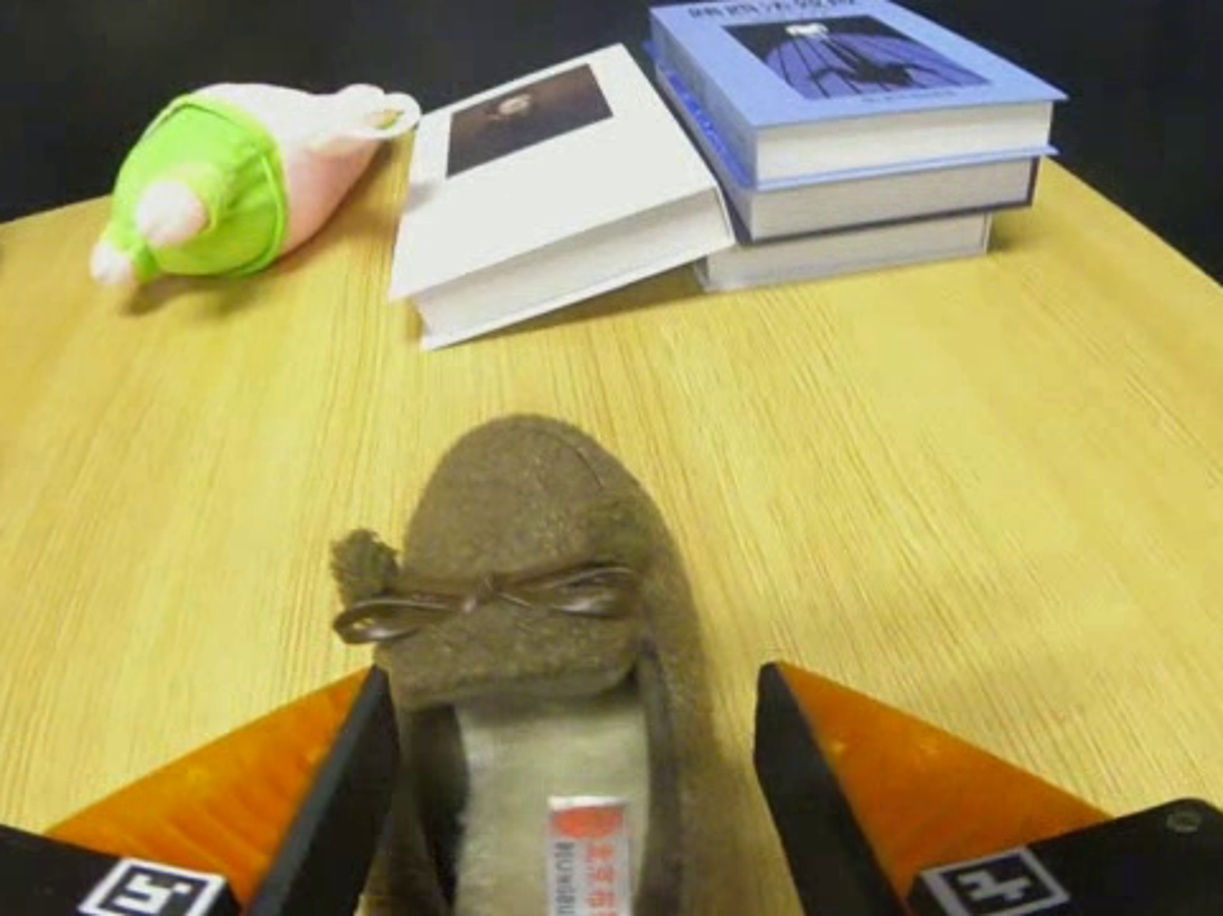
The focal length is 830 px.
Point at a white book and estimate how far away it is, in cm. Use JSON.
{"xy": [560, 181], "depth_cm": 41.2}
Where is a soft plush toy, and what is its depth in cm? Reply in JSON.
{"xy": [242, 169], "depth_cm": 41.7}
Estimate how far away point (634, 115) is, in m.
0.45
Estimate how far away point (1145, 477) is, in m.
0.25
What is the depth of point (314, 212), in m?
0.48
